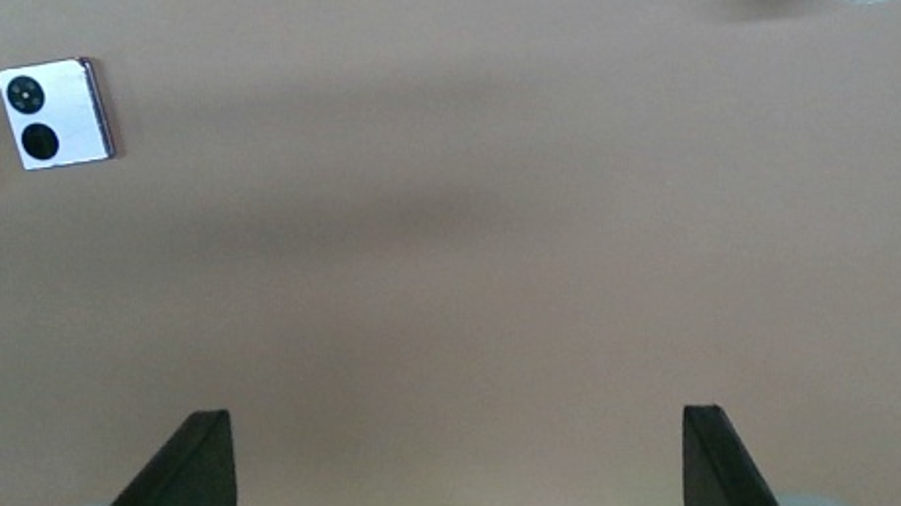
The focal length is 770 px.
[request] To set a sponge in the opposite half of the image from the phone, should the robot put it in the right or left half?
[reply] right
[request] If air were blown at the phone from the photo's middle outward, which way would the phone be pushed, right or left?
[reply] left
